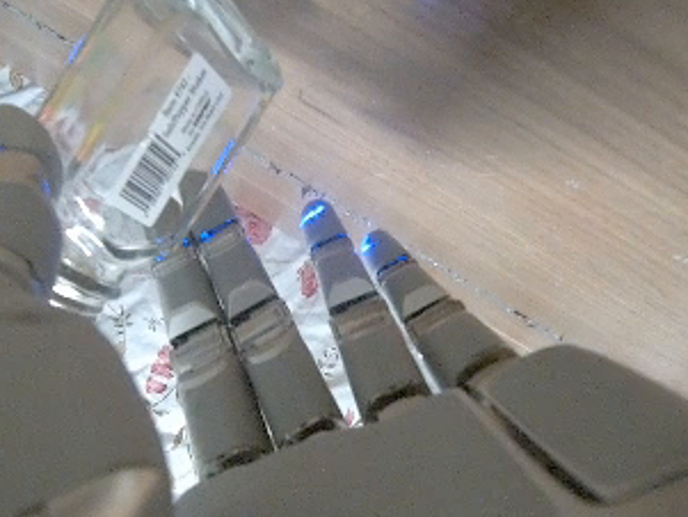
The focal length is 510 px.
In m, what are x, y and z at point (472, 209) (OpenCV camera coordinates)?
(0.057, -0.019, 0.239)

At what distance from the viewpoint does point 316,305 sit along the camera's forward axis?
0.60 metres

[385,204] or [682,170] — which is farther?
[385,204]

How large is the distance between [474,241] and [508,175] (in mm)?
87

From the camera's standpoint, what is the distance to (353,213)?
35.6 centimetres

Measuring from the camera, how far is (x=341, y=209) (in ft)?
1.20

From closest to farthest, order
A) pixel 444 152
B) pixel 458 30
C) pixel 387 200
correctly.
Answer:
pixel 458 30 < pixel 444 152 < pixel 387 200

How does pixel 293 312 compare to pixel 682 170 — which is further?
pixel 293 312

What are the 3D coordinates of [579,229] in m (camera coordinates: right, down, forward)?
(0.087, -0.009, 0.201)

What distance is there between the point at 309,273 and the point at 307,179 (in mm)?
273

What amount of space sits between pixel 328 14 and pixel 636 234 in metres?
0.12

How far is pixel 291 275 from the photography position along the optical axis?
1.978 feet

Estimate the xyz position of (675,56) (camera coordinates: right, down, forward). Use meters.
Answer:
(0.065, -0.036, 0.110)

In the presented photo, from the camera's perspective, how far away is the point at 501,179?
19.7 centimetres

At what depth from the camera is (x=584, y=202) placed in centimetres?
18.2

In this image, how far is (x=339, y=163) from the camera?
0.907 feet

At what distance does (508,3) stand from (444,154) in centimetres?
8.4

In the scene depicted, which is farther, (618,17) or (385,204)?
(385,204)

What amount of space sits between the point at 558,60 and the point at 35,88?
64.5 cm

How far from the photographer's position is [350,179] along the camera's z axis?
0.29 meters

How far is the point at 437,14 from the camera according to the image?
13.4 centimetres

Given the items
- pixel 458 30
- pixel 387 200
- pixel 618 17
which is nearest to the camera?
pixel 618 17

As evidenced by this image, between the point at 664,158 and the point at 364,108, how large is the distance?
10.2cm
